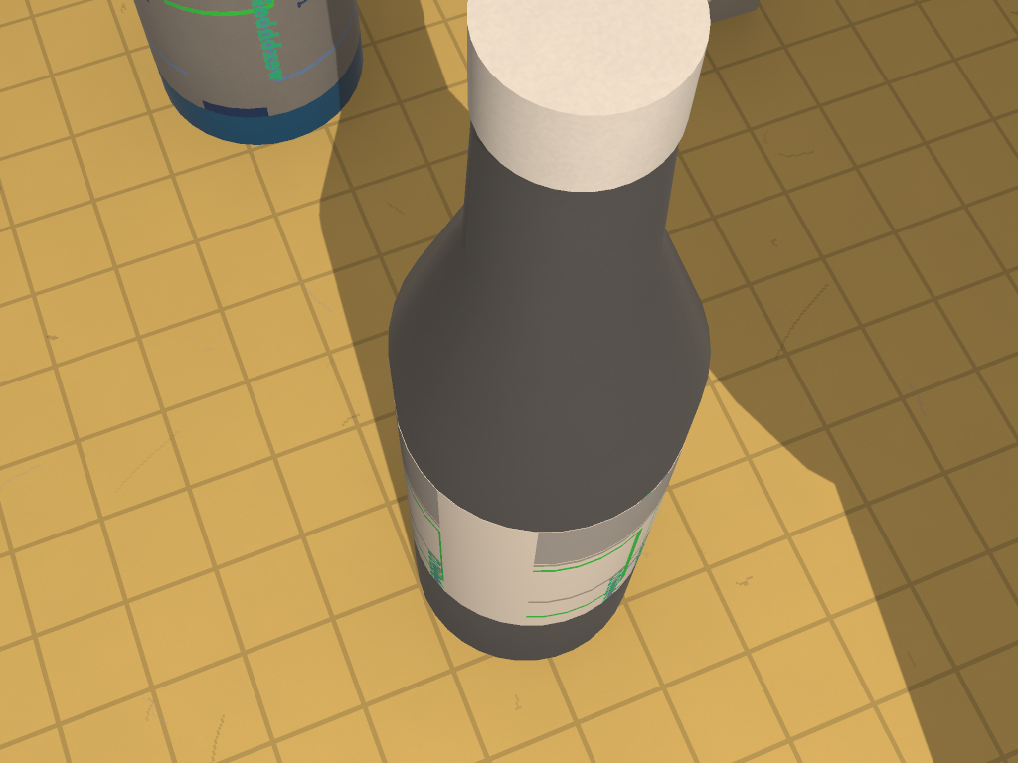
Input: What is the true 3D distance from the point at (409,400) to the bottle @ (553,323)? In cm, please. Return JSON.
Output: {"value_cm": 4.4}
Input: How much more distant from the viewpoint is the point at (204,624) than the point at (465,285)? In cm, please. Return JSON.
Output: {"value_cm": 15.2}
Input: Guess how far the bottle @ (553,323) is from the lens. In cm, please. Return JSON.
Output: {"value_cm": 21.0}
